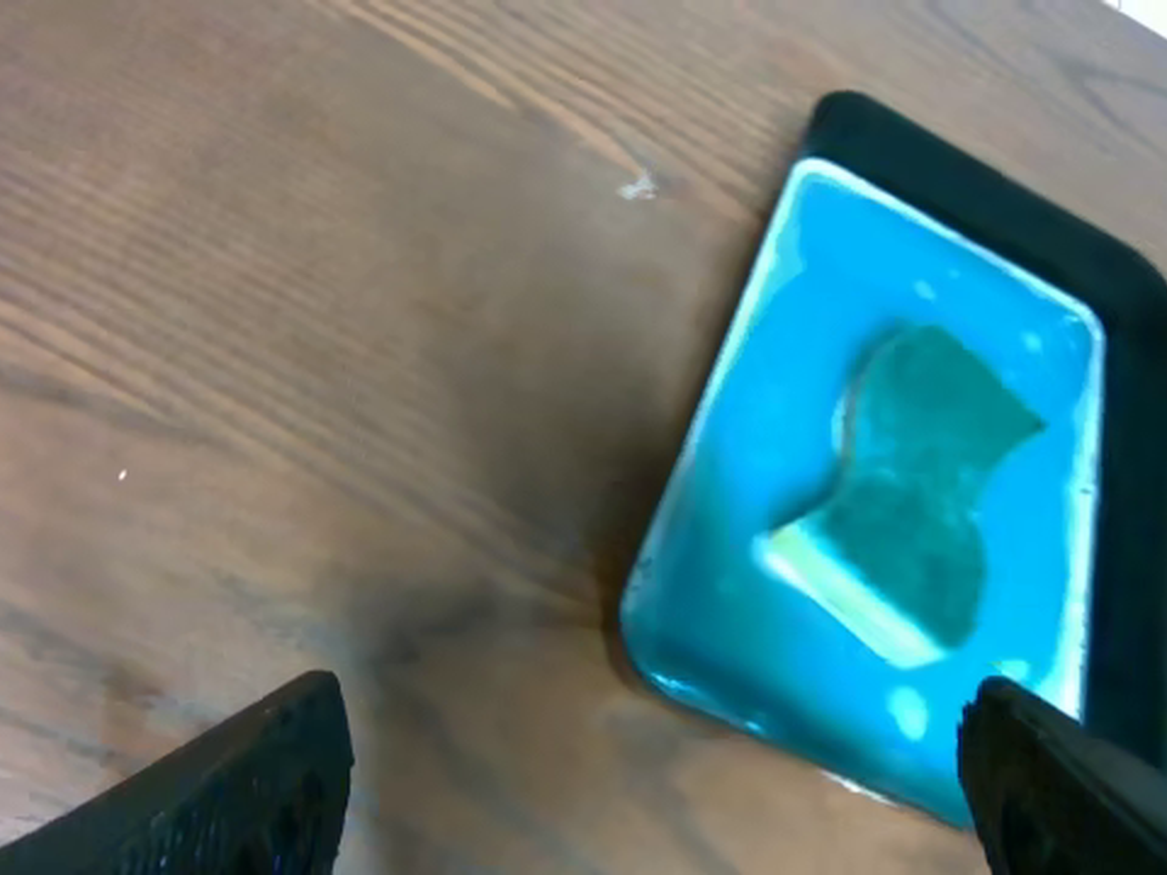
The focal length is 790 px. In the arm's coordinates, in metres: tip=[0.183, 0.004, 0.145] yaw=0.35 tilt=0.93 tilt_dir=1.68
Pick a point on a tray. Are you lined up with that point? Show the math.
Tray: pixel (847, 463)
Going straight down, the gripper lands at: (488, 767)
Gap right in the picture ≈ 0.113 m
Gap up in the picture ≈ 0.102 m
Picture right, in the arm's axes = (cos(yaw), sin(yaw)) = (cos(0.35), sin(0.35)) = (0.939, 0.343)
Picture up, in the arm's axes = (-sin(yaw), cos(yaw)) = (-0.343, 0.939)
Move = gap right * picture right + gap up * picture up = 0.113 * (0.939, 0.343) + 0.102 * (-0.343, 0.939) = (0.071, 0.135) m
Goal = tip + move = (0.183, 0.004) + (0.071, 0.135) = (0.254, 0.139) m
Distance to move = sqrt(0.071^2 + 0.135^2) = 0.153 m
Lined up (within 0.02 m)? 0.153 >= 0.02, so no
